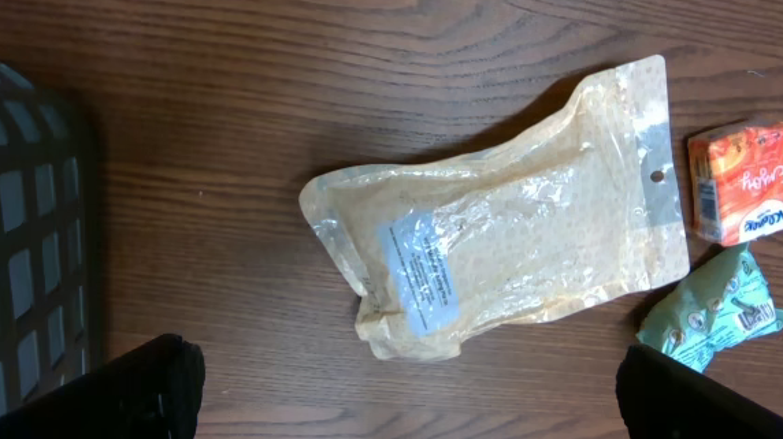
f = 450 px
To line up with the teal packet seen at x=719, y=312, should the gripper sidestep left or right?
Right
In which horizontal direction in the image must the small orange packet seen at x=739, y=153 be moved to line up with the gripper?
Left
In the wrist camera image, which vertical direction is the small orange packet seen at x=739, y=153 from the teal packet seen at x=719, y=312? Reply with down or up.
Up
